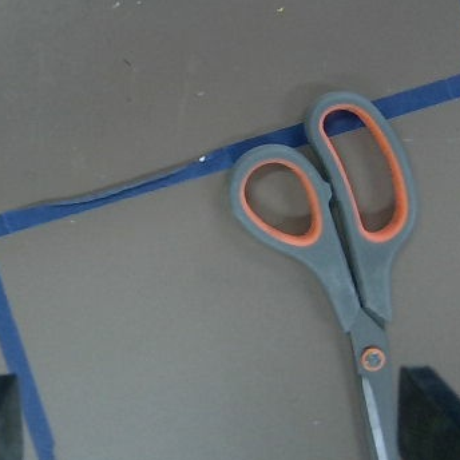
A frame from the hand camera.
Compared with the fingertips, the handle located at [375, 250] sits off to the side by 0.082 m to the right.
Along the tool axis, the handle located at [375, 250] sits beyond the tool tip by 0.115 m.
